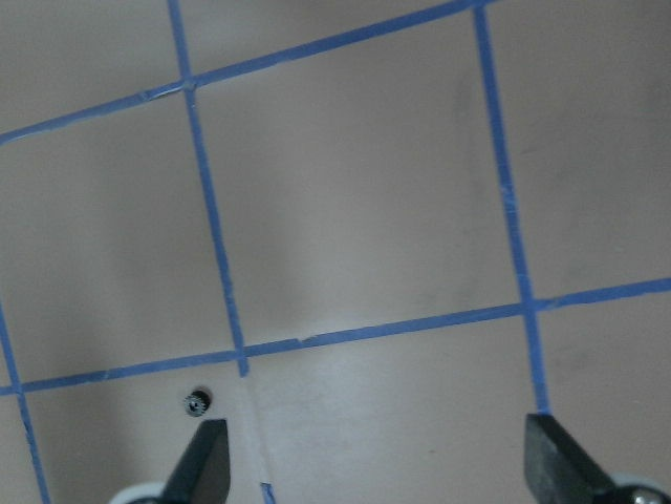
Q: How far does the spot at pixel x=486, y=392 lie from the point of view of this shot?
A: around 39.5 cm
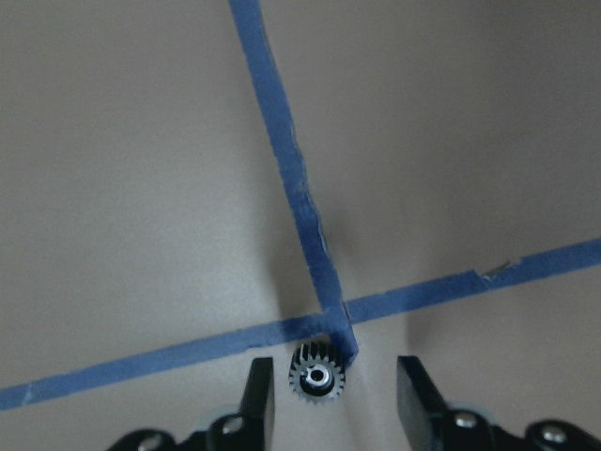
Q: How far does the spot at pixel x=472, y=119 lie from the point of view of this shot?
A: around 14.9 cm
